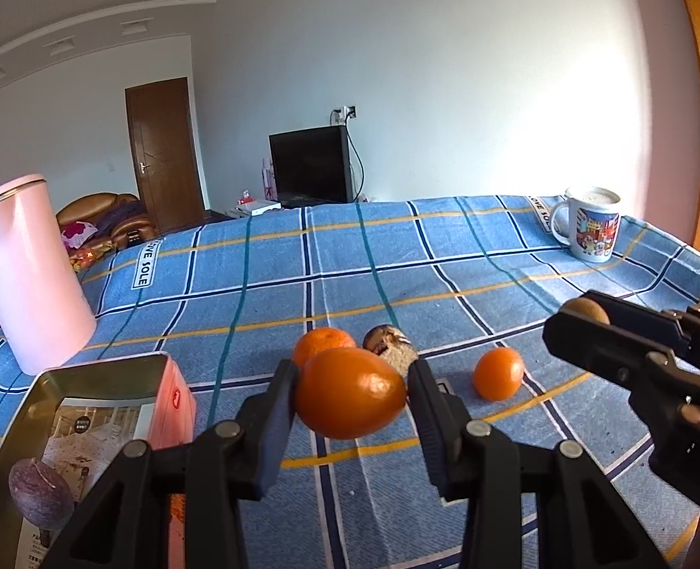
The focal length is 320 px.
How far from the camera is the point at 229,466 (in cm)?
6.6

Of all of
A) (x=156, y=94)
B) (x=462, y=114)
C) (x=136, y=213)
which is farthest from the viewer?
(x=156, y=94)

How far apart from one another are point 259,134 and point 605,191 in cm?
267.2

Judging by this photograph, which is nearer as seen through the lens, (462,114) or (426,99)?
(462,114)

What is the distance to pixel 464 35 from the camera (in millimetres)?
967

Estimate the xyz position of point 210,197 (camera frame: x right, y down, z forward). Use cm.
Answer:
(-192.5, -120.7, 402.0)

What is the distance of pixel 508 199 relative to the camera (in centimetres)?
47.0

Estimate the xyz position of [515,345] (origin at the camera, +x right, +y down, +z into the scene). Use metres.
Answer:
(0.141, 0.052, 0.243)

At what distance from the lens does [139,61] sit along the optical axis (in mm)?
2699

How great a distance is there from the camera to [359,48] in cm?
138.3

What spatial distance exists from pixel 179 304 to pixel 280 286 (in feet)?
0.43

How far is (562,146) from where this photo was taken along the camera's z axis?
908 mm

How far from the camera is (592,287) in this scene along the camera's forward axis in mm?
314

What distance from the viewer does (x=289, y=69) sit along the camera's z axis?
1859 millimetres

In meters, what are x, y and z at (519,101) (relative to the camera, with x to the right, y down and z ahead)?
(0.648, -0.704, 0.955)

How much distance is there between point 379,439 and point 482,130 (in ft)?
4.29

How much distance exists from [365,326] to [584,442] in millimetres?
210

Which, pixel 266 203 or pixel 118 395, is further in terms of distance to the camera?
pixel 266 203

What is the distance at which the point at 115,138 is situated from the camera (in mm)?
2905

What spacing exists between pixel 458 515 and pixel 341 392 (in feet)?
0.35

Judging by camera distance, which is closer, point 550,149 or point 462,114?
point 550,149

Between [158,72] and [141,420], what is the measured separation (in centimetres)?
466.7

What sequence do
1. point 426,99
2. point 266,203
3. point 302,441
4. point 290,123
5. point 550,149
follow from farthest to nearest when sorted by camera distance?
point 266,203 > point 290,123 > point 426,99 > point 550,149 > point 302,441
